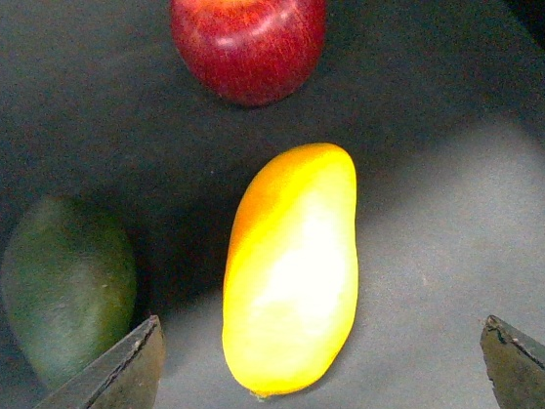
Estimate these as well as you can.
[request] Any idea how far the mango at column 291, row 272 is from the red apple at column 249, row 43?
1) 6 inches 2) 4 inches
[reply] 2)
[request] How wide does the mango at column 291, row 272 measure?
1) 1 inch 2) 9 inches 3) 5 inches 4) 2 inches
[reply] 4)
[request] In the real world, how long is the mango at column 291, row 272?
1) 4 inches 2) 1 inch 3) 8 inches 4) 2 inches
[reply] 1)
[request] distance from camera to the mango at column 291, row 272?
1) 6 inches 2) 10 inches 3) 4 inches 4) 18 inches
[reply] 1)
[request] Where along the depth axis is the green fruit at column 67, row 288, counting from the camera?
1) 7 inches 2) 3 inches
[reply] 1)
